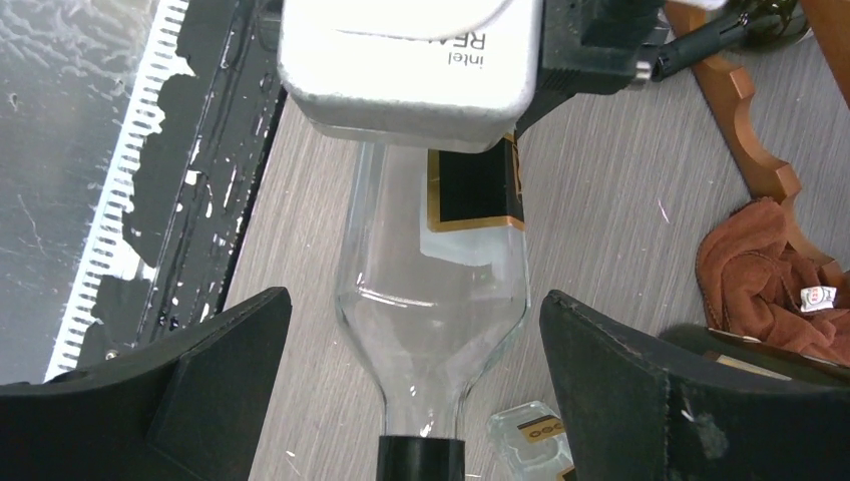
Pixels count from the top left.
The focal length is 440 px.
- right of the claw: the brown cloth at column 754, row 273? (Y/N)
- Y.
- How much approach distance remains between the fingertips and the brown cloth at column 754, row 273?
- 0.141 m.
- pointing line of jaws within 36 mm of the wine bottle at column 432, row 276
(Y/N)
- Y.
